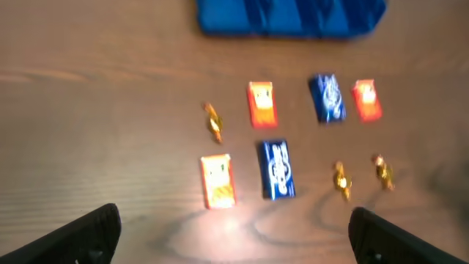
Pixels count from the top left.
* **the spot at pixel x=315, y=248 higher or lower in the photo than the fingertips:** lower
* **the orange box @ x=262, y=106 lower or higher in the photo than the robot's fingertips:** higher
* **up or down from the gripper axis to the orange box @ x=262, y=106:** down
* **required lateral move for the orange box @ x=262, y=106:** right
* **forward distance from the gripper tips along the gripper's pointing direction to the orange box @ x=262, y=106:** 27.1 cm
